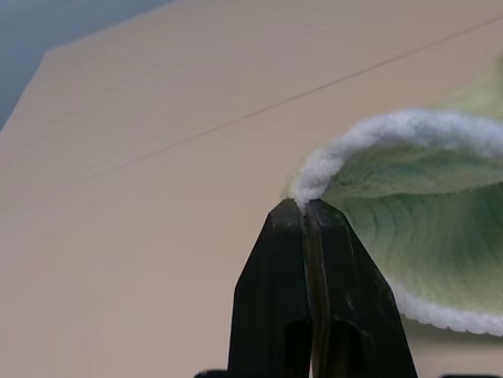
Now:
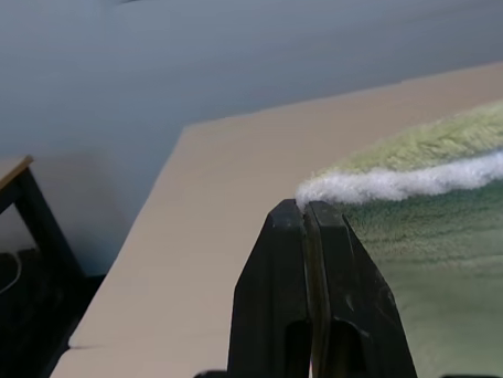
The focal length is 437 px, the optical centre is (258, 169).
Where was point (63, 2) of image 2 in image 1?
out of view
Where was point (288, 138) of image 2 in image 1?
[149, 37]
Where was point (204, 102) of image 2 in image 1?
[70, 34]
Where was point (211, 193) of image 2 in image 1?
[78, 97]
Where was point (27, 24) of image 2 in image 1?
out of view
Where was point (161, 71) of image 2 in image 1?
[13, 7]
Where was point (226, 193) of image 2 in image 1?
[93, 93]
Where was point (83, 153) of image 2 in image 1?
out of view
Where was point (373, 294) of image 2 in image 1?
on the gripper
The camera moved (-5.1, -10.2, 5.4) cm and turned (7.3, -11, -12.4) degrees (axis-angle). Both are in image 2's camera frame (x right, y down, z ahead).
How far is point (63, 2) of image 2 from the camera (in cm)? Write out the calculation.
In image 1: out of view, so can't triangulate
Depth by eye ≈ 118.7 cm
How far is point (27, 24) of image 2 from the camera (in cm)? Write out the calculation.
In image 1: out of view, so can't triangulate
Depth by eye ≈ 121.9 cm
